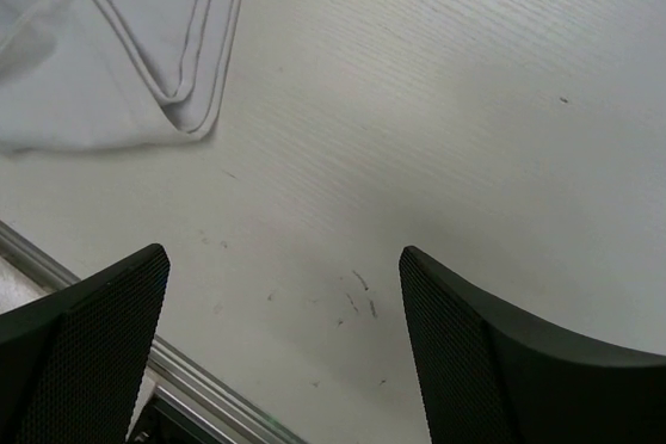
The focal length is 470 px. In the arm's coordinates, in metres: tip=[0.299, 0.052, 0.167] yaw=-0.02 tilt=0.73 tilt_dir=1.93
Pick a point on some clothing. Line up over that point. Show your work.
Clothing: at (74, 65)
Going straight down, the gripper lands at: (370, 178)
Gap right in the picture: about -0.225 m
Gap up in the picture: about 0.074 m
Picture right, in the arm's axes = (cos(yaw), sin(yaw)) = (cos(-0.02), sin(-0.02)) = (1.000, -0.020)
Picture up, in the arm's axes = (-sin(yaw), cos(yaw)) = (0.020, 1.000)
Move = gap right * picture right + gap up * picture up = -0.225 * (1.000, -0.020) + 0.074 * (0.020, 1.000) = (-0.224, 0.079) m
Goal = tip + move = (0.299, 0.052) + (-0.224, 0.079) = (0.075, 0.131) m
Distance to move = sqrt((-0.224)^2 + 0.079^2) = 0.238 m
Already lined up (within 0.02 m)? 0.238 >= 0.02, so no
